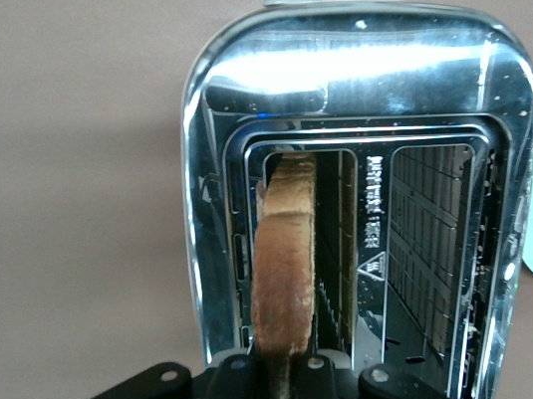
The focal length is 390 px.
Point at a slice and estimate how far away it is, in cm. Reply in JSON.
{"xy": [285, 264], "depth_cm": 12.0}
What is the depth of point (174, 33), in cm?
29.5
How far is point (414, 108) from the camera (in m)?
0.15
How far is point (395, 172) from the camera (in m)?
0.17
